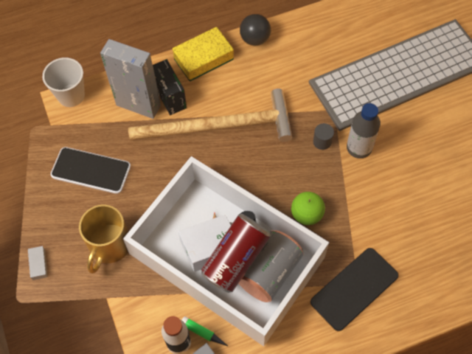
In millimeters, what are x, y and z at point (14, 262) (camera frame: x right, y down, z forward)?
(-657, 255, 2139)

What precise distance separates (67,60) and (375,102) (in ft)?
2.05

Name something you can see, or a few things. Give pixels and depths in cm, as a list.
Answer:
- cup (65, 79): 148.6 cm

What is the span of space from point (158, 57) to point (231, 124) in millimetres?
237

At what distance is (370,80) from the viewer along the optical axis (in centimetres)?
148.0

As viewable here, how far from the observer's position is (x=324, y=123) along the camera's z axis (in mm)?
1408

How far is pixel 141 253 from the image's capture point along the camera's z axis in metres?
1.27

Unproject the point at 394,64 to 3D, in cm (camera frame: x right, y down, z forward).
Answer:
(33.1, -23.4, 150.0)

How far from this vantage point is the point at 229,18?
8.315 ft

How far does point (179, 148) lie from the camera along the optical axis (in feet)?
4.71

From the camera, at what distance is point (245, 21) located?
149.9cm

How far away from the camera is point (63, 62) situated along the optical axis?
1.45m

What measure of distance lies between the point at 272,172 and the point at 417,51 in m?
0.41

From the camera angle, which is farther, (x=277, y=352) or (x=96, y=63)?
(x=96, y=63)

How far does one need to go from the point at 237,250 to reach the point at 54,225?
0.39 meters

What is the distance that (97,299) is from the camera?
208.5 centimetres

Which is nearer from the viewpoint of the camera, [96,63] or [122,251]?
[122,251]
